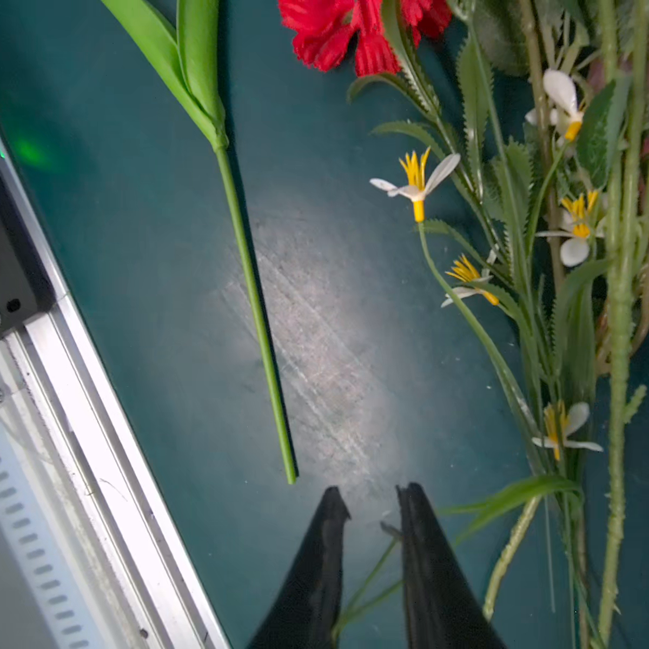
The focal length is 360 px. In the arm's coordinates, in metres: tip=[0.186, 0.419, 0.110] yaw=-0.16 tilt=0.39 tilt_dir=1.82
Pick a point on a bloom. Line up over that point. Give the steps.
Bloom: pixel (565, 420)
Going straight down, the gripper lands at: (396, 395)
Offset right in the picture: about 0.076 m
Offset up in the picture: about 0.000 m
Picture right, in the arm's axes = (cos(yaw), sin(yaw)) = (cos(-0.16), sin(-0.16)) = (0.987, -0.159)
Picture up, in the arm's axes = (-sin(yaw), cos(yaw)) = (0.159, 0.987)
Move = offset right * picture right + offset up * picture up = 0.076 * (0.987, -0.159) + 0.000 * (0.159, 0.987) = (0.075, -0.012) m
Target = tip + move = (0.186, 0.419) + (0.075, -0.012) = (0.261, 0.407) m
Distance to move = sqrt(0.075^2 + (-0.012)^2) = 0.076 m
Lined up before the move (within 0.02 m)? 0.076 >= 0.02, so no
